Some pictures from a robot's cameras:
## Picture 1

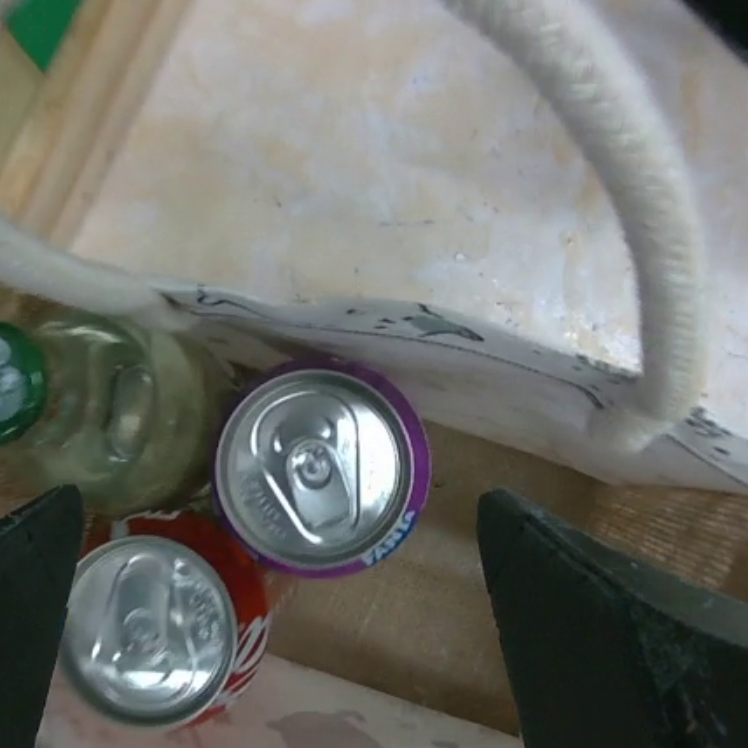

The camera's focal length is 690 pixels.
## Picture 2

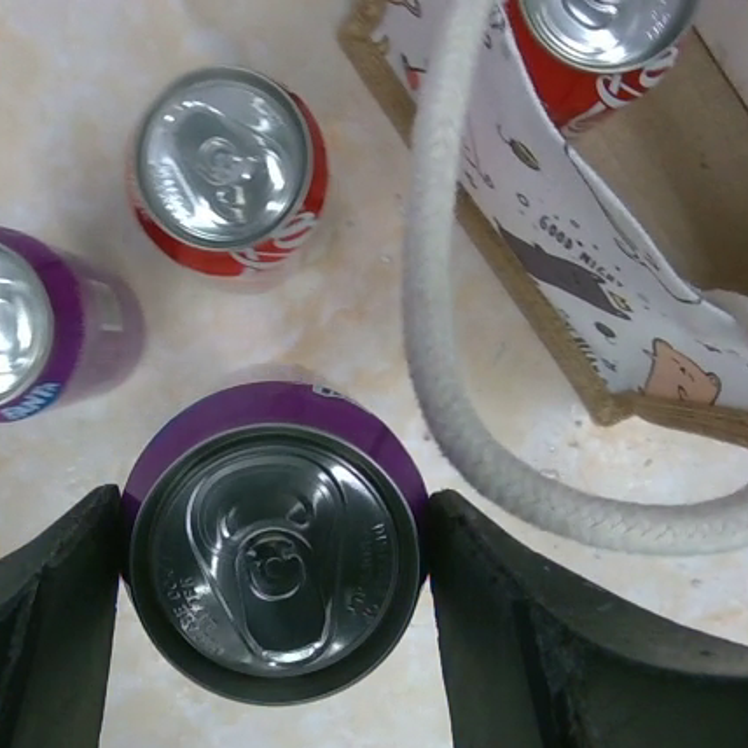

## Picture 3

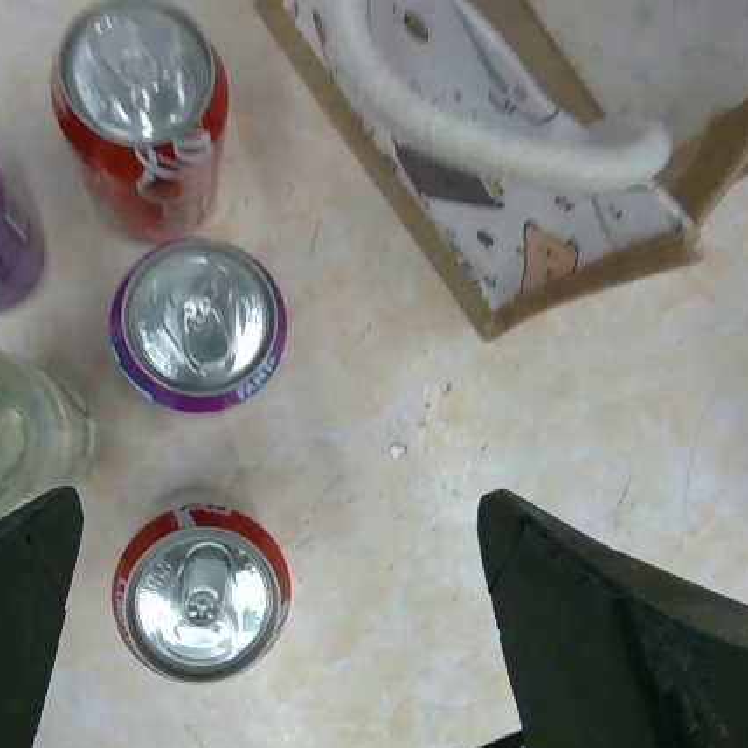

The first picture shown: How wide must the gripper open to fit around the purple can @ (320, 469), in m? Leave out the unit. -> 0.060
